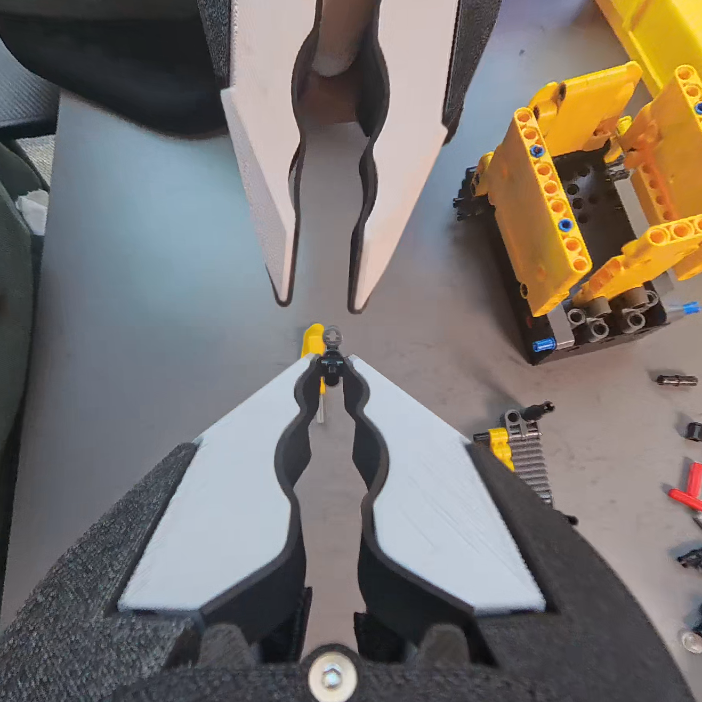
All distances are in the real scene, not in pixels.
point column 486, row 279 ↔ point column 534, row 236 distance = 6cm
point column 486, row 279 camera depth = 24cm
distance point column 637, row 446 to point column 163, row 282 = 26cm
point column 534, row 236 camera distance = 18cm
